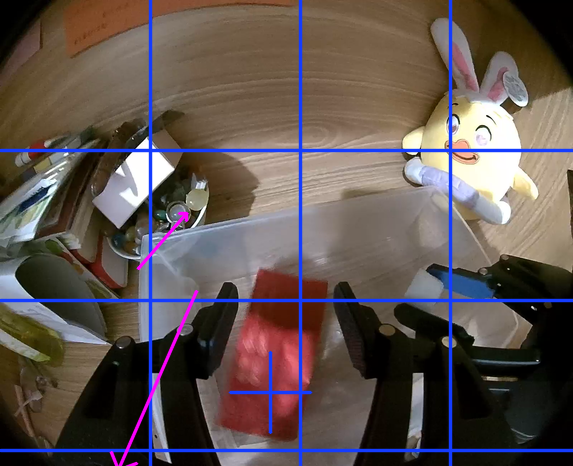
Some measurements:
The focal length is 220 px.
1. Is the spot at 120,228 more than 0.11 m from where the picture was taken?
yes
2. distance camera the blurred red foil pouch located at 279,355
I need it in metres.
Somewhere near 0.138 m.
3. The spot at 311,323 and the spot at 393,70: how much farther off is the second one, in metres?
About 0.041 m.
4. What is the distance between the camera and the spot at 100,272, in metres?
The camera is 0.137 m from the spot at 100,272.
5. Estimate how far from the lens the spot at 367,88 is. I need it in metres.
About 0.206 m from the camera.
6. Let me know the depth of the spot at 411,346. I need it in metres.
I'd say 0.064 m.
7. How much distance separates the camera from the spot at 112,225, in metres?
Somewhere near 0.148 m.
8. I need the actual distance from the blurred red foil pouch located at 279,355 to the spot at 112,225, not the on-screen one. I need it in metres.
approx 0.174 m
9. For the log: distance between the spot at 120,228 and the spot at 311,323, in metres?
They're about 0.172 m apart.
